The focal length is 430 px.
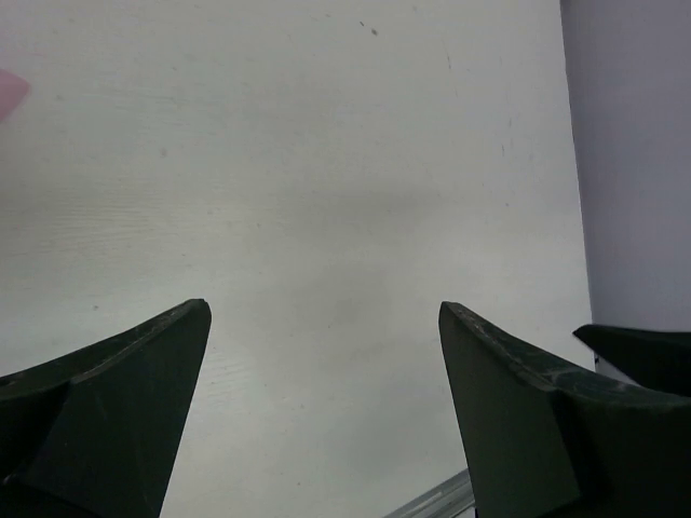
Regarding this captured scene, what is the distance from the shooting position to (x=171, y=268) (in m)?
0.31

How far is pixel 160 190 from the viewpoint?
30.5cm

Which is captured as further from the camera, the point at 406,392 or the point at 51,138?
the point at 406,392

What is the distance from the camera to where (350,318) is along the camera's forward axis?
15.61 inches

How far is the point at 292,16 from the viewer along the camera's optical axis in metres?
0.37

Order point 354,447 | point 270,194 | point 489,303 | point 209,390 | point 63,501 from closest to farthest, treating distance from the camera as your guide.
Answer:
point 63,501 < point 209,390 < point 270,194 < point 354,447 < point 489,303

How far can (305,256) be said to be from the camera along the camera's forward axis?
0.37 m

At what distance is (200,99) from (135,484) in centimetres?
29.2

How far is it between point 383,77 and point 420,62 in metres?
0.06

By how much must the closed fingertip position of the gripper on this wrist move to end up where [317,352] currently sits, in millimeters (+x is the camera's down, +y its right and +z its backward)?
(62, -12, -226)

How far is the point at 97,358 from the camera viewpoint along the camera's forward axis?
0.09m

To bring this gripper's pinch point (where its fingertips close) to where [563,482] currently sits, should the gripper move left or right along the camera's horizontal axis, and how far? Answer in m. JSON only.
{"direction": "right", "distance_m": 0.042}

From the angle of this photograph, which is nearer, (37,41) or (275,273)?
(37,41)

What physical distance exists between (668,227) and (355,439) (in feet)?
1.87

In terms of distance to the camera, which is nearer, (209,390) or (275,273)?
(209,390)

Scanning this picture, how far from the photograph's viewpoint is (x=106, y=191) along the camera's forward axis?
286mm

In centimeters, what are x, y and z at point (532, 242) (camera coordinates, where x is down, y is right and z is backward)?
(-2.8, 26.4, -57.1)

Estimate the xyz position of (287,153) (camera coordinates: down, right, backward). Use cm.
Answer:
(-9.4, -4.3, -36.5)

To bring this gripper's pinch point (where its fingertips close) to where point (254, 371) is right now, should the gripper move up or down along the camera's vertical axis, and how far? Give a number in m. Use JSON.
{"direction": "down", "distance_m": 0.071}

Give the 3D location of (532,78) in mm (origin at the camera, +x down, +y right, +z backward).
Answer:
(-259, 274, -588)

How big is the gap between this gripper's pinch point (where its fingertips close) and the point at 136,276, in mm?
198

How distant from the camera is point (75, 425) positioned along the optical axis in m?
0.08

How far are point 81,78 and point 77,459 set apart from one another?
11.22 inches

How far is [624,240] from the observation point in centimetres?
66.8

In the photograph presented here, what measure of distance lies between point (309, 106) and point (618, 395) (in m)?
0.36

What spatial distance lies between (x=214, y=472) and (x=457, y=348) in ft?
0.88

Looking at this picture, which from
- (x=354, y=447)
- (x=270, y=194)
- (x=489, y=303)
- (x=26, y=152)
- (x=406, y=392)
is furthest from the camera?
(x=489, y=303)
